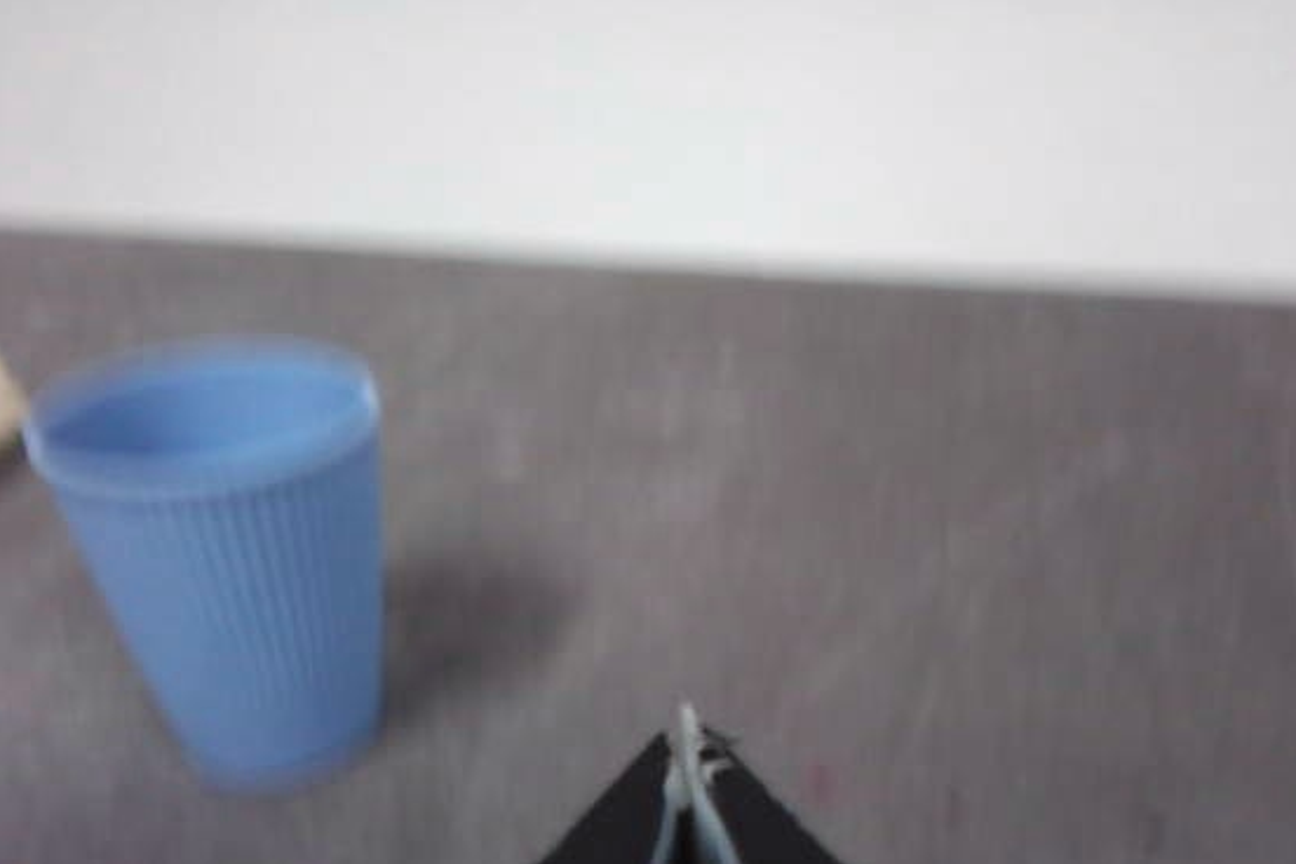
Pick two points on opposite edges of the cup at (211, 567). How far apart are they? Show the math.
Actual size ≈ 7.4 cm
Endpoints: (114, 617), (379, 484)
Size in pixels = sqrt((379 - 114)^2 + (617 - 484)^2) = 297 px
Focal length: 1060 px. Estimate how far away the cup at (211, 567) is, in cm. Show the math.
Depth = focal length * actual size / size in pixels = 1060 * 7.4 / 297 = 26.4 cm
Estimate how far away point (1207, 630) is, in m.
0.36
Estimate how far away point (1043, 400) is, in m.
0.53
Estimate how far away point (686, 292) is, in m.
0.69
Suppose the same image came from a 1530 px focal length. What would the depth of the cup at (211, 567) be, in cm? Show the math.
Depth = focal length * actual size / size in pixels = 1530 * 7.4 / 297 = 38.1 cm
